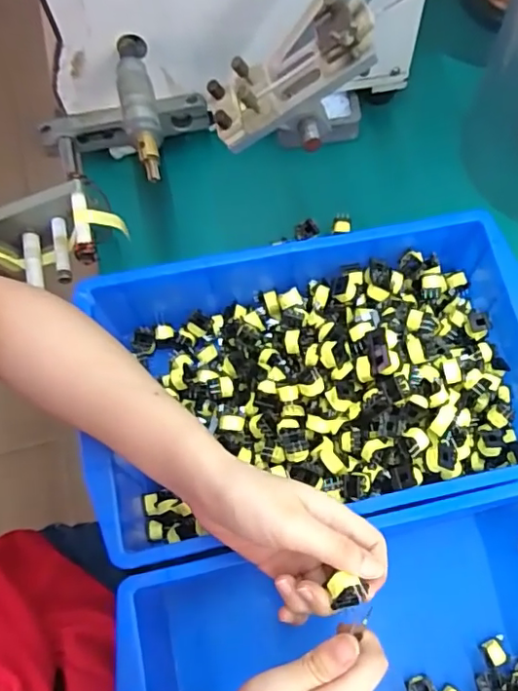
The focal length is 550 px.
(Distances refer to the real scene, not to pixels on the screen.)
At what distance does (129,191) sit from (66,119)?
0.090 meters

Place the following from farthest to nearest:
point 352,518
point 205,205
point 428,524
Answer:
point 205,205 → point 428,524 → point 352,518

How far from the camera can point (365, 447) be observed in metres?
0.398

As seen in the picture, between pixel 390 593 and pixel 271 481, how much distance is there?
0.200m

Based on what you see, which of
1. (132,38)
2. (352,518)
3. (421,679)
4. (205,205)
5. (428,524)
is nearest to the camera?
(352,518)

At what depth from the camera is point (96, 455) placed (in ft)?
1.341

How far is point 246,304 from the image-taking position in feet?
1.706

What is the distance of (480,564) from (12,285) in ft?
1.382

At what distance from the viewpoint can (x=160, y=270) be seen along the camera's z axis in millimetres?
472

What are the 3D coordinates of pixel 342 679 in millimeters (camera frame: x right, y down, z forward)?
(45, 182, 260)

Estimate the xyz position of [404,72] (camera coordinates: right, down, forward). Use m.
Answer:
(0.158, -0.267, 0.609)

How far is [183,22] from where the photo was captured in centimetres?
53.9

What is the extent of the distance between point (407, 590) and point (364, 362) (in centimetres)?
19.8

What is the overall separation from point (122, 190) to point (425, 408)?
421 millimetres

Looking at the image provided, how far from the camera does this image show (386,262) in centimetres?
49.9

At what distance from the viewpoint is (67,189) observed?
53.8cm

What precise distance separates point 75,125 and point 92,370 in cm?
31.3

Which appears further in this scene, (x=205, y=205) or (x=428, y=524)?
(x=205, y=205)

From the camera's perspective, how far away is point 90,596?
1.652ft

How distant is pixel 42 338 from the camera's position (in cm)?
38.5

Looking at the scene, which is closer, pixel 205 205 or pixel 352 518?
pixel 352 518

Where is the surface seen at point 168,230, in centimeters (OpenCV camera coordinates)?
(-9.5, -11.5, 67.4)
